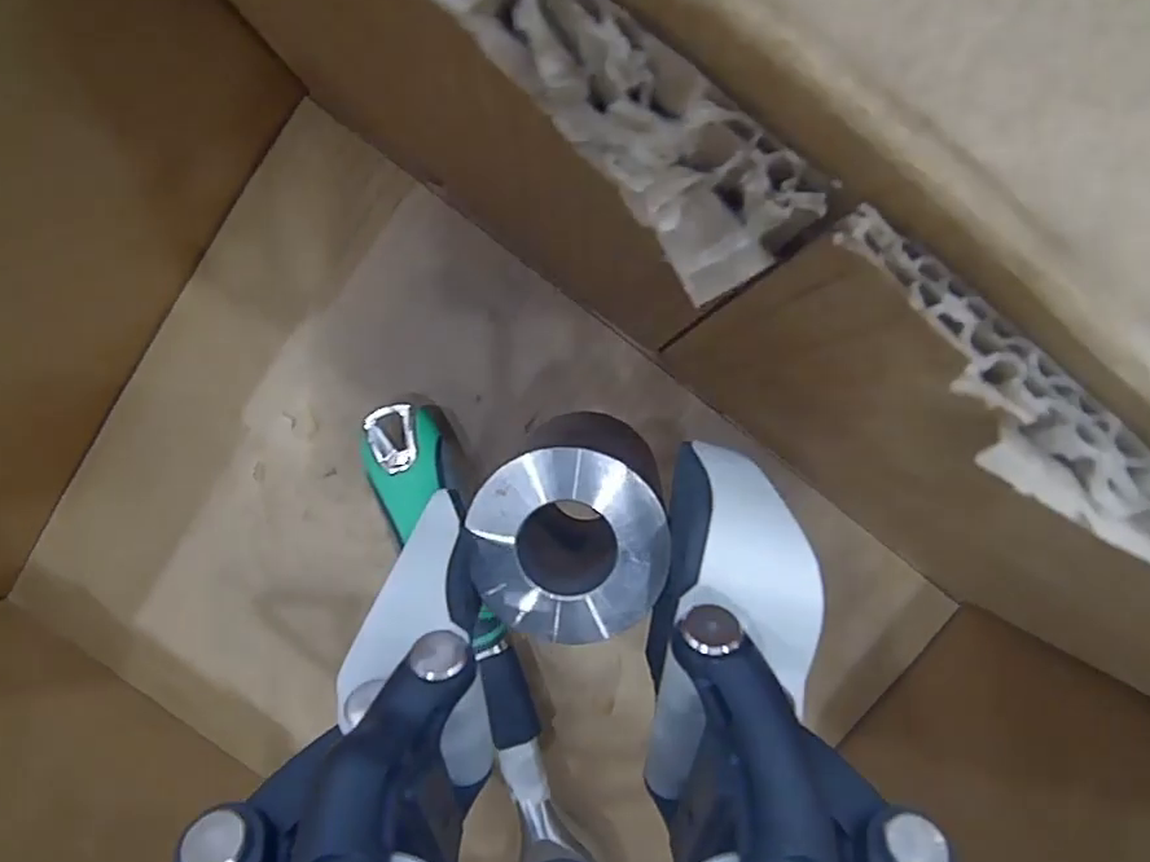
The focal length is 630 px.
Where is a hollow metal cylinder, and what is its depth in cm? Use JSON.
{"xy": [580, 588], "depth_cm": 11.4}
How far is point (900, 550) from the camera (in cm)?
20.8
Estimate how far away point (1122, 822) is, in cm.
13.5
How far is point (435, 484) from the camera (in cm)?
19.7
